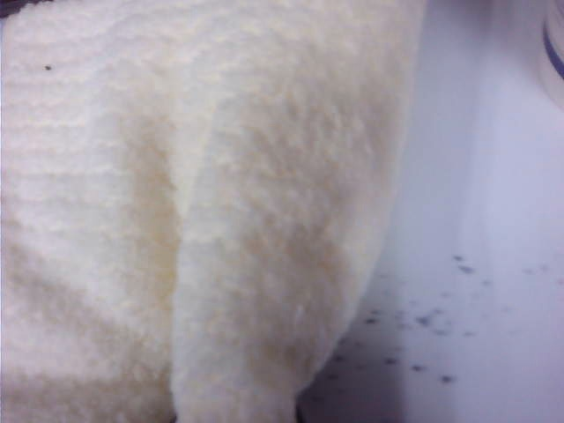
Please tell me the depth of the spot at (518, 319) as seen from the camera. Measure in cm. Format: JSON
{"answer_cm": 12.5}
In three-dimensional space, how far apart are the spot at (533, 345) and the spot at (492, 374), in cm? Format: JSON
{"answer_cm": 1.5}
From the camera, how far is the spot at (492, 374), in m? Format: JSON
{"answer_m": 0.122}
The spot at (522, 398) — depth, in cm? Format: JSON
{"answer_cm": 11.7}
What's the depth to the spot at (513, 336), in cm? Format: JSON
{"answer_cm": 12.3}
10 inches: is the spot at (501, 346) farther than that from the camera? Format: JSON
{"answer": false}
